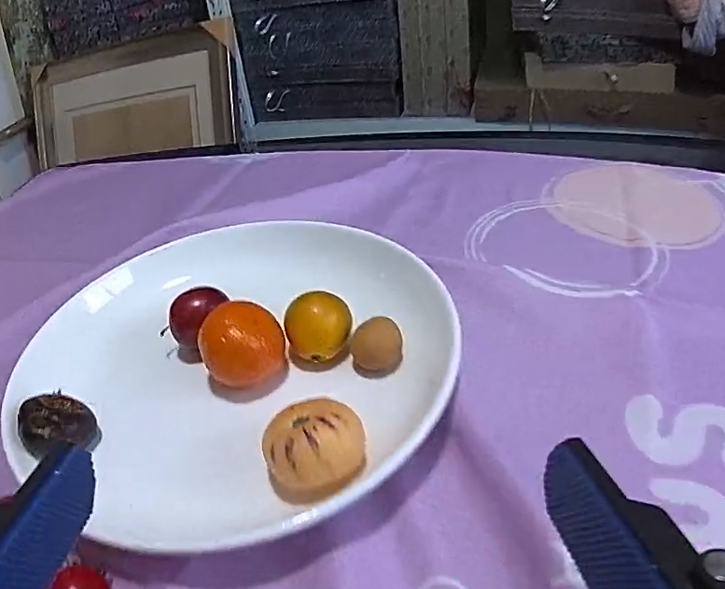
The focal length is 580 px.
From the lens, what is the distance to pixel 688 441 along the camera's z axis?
0.818 ft

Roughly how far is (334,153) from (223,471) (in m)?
0.416

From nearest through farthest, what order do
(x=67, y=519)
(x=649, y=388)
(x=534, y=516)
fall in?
(x=67, y=519) → (x=534, y=516) → (x=649, y=388)

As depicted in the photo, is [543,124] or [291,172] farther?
[543,124]

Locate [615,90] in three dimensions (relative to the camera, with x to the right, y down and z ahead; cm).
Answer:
(56.5, -44.5, 112.2)

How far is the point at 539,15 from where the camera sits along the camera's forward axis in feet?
3.584

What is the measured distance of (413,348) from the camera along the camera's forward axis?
310 millimetres

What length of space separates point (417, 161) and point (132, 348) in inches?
13.19

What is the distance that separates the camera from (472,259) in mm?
405

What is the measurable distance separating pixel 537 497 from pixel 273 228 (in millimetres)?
257

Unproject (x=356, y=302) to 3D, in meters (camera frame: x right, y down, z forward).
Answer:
(-0.003, 0.005, 0.357)

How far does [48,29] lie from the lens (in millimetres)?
1407

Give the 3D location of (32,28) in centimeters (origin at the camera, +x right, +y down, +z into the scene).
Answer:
(-97.0, -79.8, 136.7)

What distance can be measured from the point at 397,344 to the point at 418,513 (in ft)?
0.306

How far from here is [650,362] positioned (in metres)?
0.296

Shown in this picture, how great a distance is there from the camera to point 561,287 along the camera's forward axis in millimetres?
351

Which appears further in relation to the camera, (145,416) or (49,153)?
(49,153)

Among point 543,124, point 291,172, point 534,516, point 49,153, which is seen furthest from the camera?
point 49,153

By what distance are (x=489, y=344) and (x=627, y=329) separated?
0.089 metres

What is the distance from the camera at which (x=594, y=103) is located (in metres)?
1.139

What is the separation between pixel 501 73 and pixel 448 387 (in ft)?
3.964

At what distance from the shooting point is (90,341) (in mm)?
345

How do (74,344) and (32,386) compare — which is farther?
(74,344)
